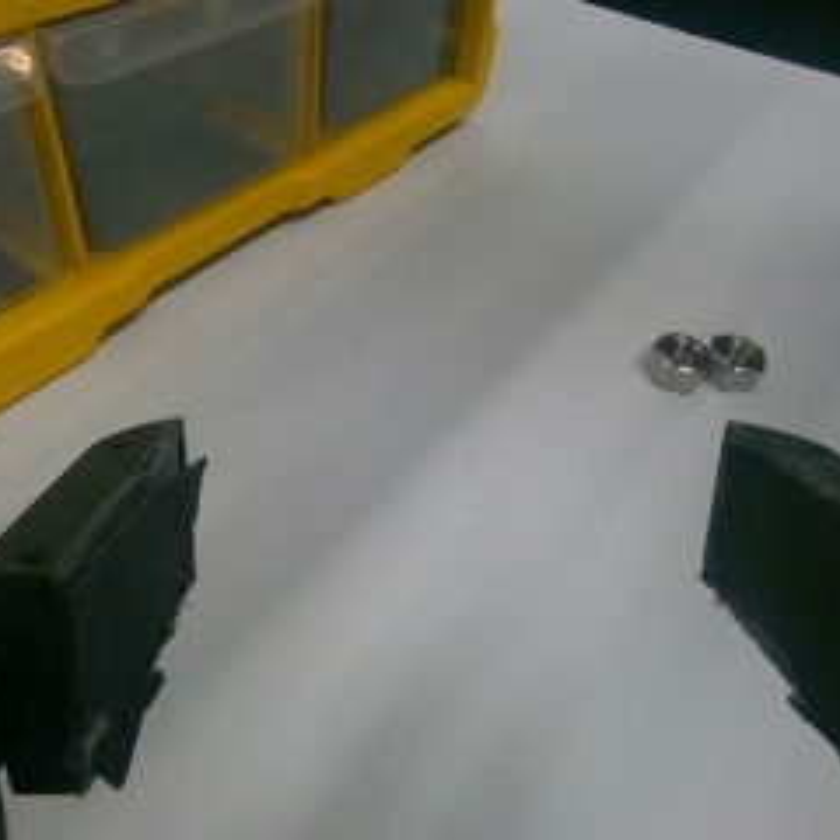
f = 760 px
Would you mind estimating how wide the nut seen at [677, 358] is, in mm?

Roughly 24 millimeters.

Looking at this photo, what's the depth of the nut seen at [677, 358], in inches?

Roughly 11.3 inches.

